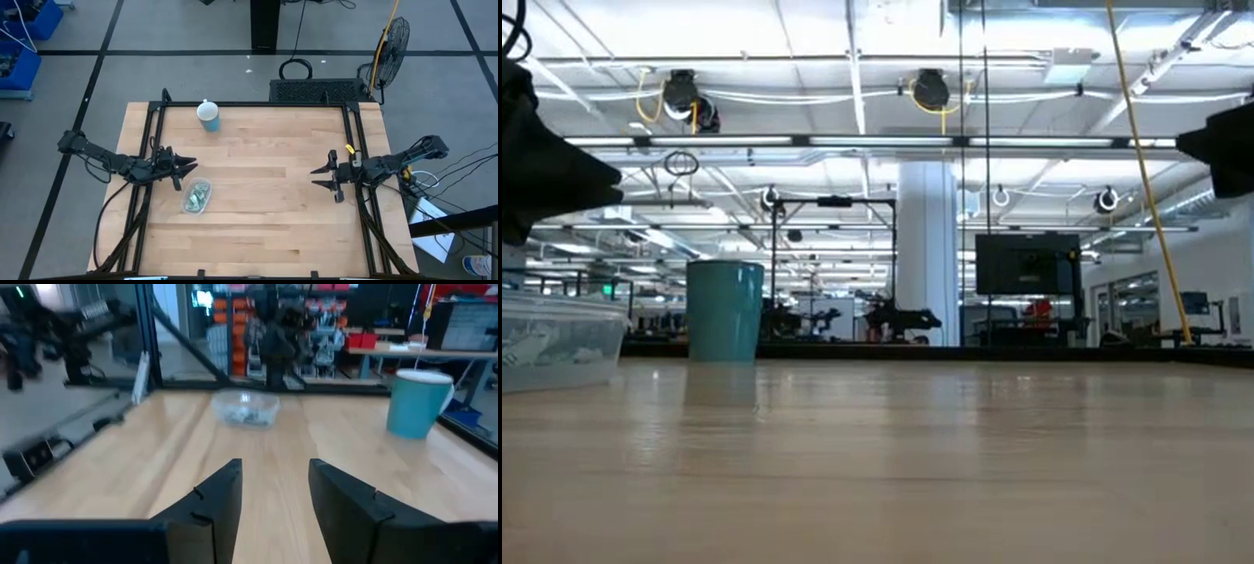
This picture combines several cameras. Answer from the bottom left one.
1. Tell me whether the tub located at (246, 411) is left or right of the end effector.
Left.
